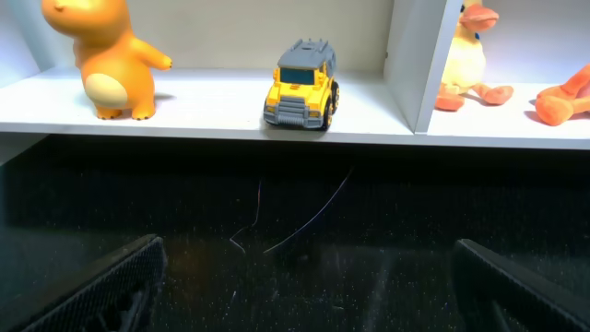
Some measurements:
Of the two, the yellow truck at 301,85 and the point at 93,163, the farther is the point at 93,163.
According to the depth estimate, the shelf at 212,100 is 0.362 metres from the camera.
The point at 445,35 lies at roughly 0.240 metres from the camera.
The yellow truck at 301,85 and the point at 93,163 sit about 0.340 metres from each other.
